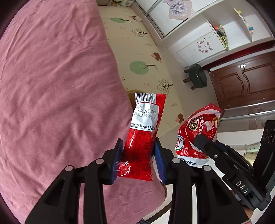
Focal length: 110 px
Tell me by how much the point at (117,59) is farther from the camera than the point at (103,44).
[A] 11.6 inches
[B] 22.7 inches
[B] 22.7 inches

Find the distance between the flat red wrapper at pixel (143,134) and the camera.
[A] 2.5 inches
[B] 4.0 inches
[B] 4.0 inches

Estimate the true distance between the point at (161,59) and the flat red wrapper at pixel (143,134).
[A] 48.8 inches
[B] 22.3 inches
[A] 48.8 inches

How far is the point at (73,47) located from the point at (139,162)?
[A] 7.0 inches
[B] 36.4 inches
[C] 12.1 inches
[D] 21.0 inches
[C] 12.1 inches

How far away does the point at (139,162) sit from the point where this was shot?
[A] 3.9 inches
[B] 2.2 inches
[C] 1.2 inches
[A] 3.9 inches

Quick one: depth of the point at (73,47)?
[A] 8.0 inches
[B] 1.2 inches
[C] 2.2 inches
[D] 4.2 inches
[A] 8.0 inches

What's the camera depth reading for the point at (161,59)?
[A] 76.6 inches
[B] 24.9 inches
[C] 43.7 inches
[C] 43.7 inches

